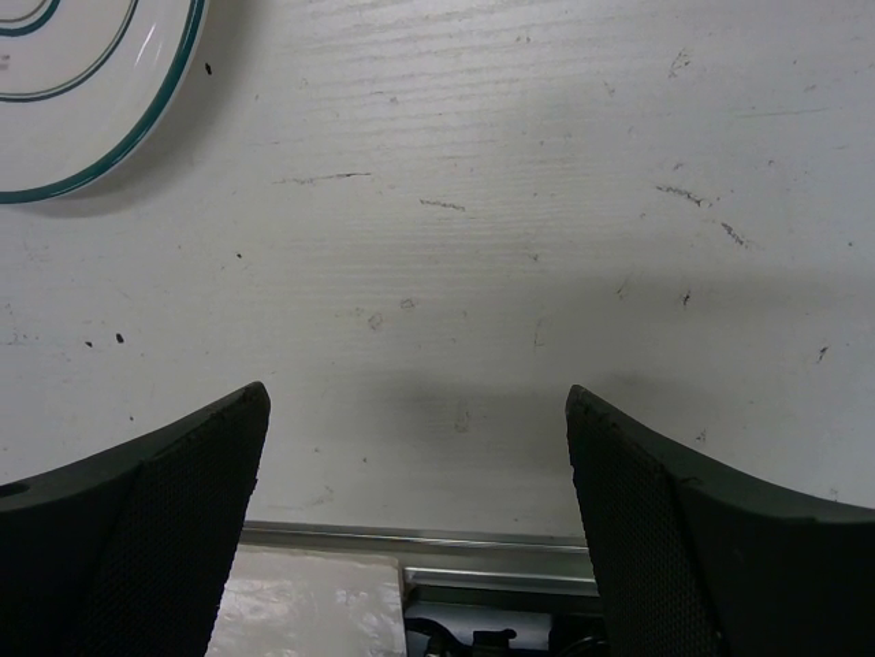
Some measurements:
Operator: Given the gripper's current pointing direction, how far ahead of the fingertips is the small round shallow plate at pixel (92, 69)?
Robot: 10.3 centimetres.
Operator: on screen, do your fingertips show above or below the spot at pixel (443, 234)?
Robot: Below.
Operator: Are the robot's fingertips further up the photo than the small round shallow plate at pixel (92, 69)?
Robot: No.
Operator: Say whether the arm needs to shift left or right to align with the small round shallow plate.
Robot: Left.
